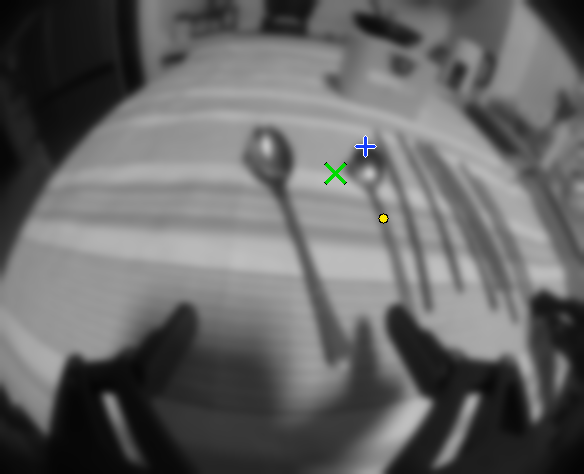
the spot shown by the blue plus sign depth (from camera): 0.190 meters.
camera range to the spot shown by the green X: 0.198 meters.
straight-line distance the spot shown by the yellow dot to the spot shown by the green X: 0.061 meters.
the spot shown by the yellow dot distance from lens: 0.174 meters.
